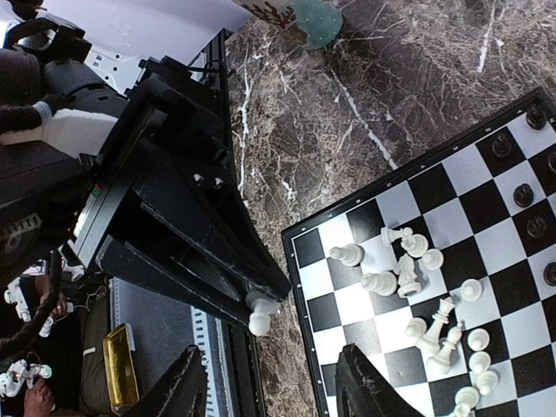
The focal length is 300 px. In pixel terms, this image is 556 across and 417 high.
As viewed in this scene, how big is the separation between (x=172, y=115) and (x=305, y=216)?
0.21 metres

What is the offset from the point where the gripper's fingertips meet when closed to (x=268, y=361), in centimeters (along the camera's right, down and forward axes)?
(-0.2, 11.9, 21.1)

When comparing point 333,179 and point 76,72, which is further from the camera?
point 333,179

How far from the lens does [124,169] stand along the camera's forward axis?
109mm

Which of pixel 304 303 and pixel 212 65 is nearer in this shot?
pixel 304 303

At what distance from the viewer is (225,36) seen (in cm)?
55.4

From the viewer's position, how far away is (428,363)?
180 mm

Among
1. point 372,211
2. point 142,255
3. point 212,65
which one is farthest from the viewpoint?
point 212,65

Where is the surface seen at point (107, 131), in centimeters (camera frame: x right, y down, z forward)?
(-7.1, -3.4, 11.4)

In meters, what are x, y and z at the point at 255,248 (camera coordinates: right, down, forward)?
(-0.007, 0.018, 0.136)

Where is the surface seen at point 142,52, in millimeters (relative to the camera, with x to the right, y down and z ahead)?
(-302, -372, 597)

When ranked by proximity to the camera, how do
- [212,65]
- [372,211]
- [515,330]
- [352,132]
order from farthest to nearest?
1. [212,65]
2. [352,132]
3. [372,211]
4. [515,330]

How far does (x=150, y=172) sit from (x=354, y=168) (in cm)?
21.9

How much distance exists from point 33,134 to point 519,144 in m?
0.27

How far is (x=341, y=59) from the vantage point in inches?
12.57

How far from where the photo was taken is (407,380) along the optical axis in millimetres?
187

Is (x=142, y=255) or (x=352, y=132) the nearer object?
(x=142, y=255)

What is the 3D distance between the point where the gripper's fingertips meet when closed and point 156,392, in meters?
0.04

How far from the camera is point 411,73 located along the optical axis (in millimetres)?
254

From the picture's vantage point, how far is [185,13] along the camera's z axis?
519 millimetres

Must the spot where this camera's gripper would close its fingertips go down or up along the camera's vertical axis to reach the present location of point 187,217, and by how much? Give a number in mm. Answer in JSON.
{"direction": "up", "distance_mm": 49}

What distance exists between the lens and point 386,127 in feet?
0.87

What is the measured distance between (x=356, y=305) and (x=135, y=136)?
0.21 m

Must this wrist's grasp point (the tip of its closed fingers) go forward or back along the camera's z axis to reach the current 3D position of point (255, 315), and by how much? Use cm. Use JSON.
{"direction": "forward", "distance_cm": 2.3}

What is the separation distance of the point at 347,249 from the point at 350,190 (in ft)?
0.22

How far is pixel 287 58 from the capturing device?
389mm

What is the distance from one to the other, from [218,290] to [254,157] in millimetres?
287
